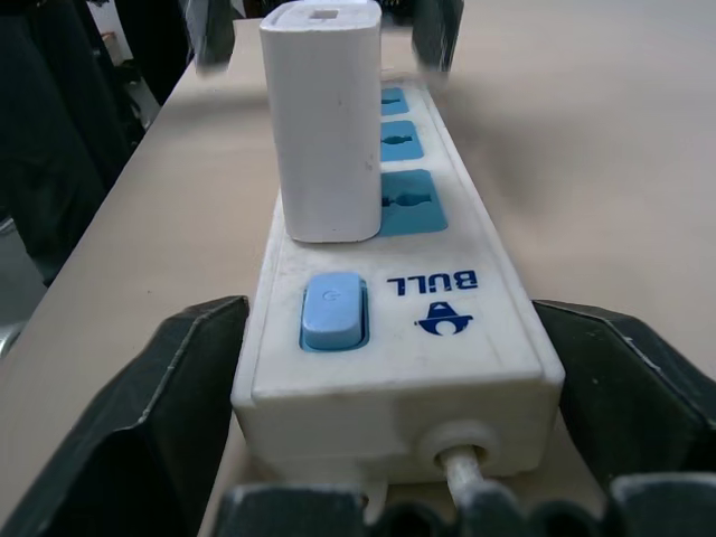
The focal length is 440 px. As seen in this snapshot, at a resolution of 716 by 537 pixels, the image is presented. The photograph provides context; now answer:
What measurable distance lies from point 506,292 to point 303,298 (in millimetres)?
39

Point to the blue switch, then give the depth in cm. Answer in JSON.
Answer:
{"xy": [333, 312], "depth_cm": 7.9}

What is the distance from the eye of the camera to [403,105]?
0.17 m

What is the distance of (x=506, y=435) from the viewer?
0.255 feet

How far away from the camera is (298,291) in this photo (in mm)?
90

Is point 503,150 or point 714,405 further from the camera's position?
point 503,150

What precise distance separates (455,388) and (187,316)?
4.9 cm

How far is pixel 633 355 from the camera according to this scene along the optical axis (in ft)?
0.22

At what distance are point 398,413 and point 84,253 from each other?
0.501 ft

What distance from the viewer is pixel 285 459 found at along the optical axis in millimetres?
80

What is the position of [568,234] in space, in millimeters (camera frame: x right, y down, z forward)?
(75, -12, 152)

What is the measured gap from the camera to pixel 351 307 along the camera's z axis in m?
0.08

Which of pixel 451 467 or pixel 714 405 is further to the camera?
pixel 451 467

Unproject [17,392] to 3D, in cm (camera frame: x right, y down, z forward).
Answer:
(-9.2, 3.4, 11.9)

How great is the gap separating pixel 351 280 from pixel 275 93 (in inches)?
1.50

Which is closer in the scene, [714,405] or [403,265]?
[714,405]

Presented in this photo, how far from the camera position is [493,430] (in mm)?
77

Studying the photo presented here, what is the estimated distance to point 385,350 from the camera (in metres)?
0.08
